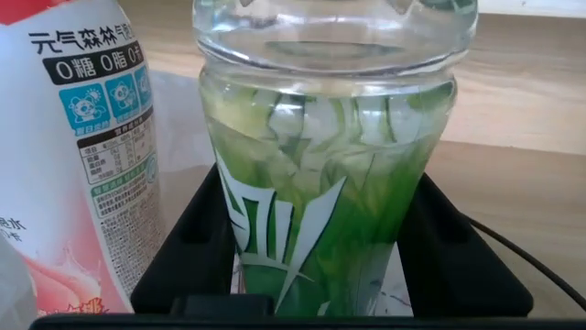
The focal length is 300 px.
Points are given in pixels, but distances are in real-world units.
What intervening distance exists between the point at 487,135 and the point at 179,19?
1.315 ft

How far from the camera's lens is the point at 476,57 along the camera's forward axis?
13.06 inches

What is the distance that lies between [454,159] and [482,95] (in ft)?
0.289

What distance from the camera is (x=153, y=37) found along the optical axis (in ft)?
1.221

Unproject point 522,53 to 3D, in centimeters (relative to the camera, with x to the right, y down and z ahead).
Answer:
(24.7, -12.1, 32.2)

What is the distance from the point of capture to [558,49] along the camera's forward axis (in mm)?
315

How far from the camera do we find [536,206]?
0.894 feet

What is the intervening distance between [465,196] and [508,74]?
0.535 feet

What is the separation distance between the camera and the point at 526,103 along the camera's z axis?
34.8 cm

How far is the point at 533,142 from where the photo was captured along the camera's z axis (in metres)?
0.368

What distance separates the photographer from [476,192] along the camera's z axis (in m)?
0.286

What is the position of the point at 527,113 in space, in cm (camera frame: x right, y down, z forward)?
(27.8, -6.3, 35.3)

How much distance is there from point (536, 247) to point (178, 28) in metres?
0.420

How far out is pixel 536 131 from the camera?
0.362 m

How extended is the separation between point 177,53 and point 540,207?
42.5 cm

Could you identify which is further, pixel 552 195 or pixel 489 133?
pixel 489 133

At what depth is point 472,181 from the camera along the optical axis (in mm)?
300

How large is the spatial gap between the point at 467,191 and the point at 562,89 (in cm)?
17.9

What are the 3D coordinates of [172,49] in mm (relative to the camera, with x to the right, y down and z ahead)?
(-150, -148, 378)

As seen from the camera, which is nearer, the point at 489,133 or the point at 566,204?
the point at 566,204
